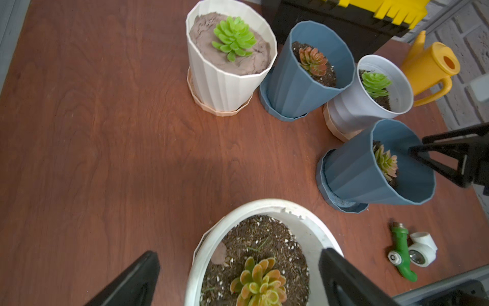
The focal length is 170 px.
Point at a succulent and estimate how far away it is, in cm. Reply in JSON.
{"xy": [262, 290], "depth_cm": 18.0}
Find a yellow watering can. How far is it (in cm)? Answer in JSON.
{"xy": [430, 66], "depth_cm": 43.9}
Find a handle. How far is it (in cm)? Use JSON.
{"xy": [444, 80], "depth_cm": 43.6}
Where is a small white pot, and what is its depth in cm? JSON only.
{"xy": [314, 237], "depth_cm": 19.4}
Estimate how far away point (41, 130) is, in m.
0.259
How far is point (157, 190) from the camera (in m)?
0.280
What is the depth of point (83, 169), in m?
0.260
